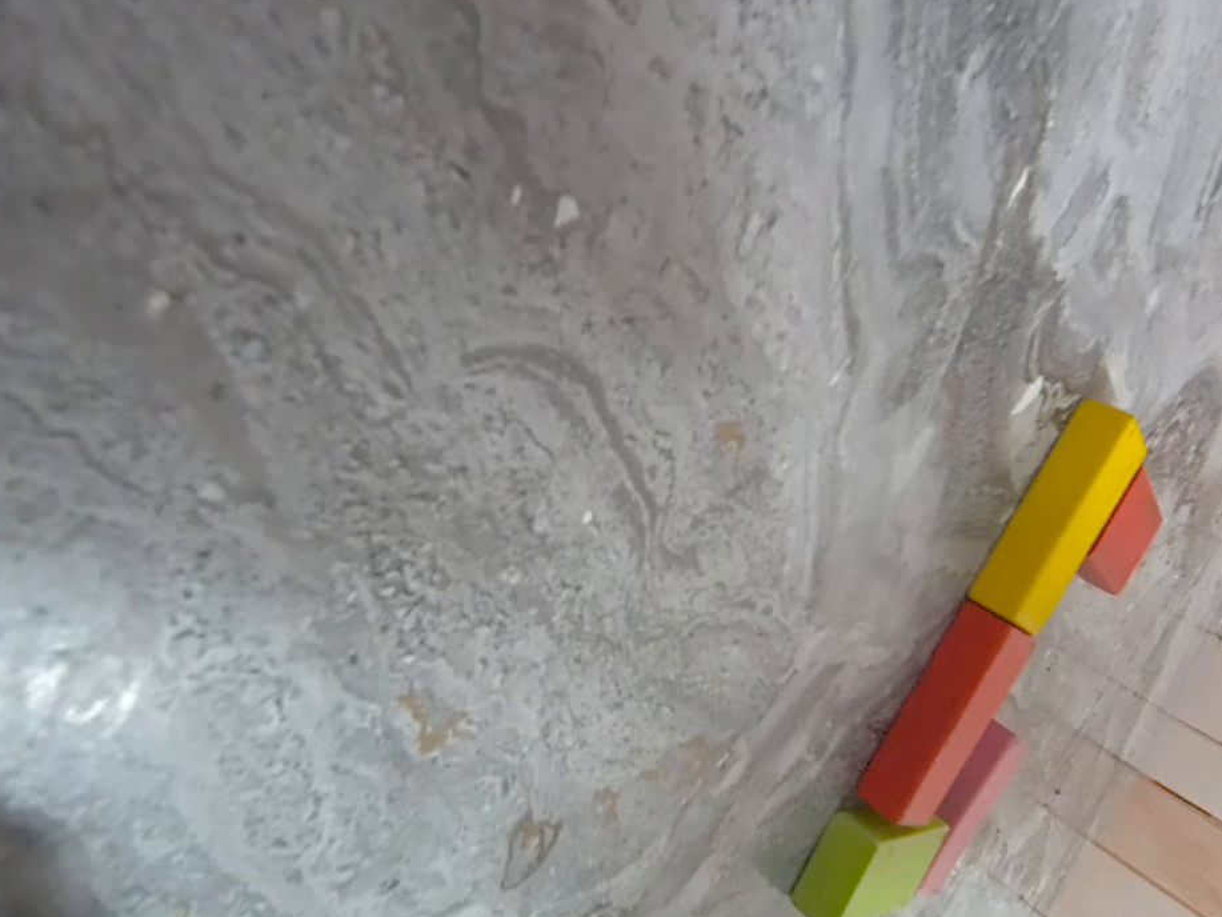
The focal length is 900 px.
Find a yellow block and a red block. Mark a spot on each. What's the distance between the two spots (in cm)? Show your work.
Yellow block: at (1086, 475), depth ≈ 23.5 cm
Red block: at (980, 657), depth ≈ 24.2 cm
Difference in the image plane ≈ 5.2 cm
Depth difference = 24.2 − 23.5 = 0.7 cm
Straight-line distance = √(difference in the image plane² + depth difference²) = √(5.2² + 0.7²) = 5.2 cm
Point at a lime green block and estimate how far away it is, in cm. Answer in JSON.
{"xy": [873, 857], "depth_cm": 24.6}
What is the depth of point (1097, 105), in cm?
17.6
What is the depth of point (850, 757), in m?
0.24
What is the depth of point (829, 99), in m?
0.12
